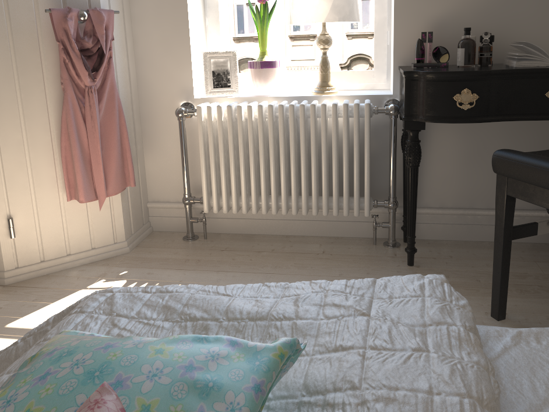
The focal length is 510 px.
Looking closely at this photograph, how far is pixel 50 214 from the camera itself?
223 centimetres

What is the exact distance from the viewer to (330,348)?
2.41 ft

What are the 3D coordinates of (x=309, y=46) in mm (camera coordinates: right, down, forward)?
(176, -810, 2549)

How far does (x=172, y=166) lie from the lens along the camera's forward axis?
2612 mm

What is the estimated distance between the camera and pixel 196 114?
2.39 m

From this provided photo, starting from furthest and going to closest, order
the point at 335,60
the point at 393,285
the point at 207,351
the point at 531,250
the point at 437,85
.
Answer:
the point at 335,60, the point at 531,250, the point at 437,85, the point at 393,285, the point at 207,351

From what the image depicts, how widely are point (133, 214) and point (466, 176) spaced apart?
159 centimetres

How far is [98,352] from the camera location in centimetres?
57

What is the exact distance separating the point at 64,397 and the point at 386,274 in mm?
1781

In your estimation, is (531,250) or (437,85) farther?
(531,250)

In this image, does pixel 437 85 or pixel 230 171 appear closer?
pixel 437 85

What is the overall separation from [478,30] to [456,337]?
71.8 inches

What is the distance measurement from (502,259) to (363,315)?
111cm

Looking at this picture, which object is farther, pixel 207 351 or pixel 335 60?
pixel 335 60

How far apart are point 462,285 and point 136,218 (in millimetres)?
1529

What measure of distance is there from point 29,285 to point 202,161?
89 centimetres

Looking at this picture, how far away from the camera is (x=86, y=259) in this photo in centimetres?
236

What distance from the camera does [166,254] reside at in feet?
7.99

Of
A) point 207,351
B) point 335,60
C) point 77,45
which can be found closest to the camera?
point 207,351

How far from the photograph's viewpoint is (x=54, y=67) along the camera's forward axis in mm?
2090

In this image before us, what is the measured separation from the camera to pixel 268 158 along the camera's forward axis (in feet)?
7.98

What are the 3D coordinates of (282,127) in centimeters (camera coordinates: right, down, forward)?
(4, -35, 228)

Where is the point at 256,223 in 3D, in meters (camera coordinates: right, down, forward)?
(-0.09, 0.09, 2.61)
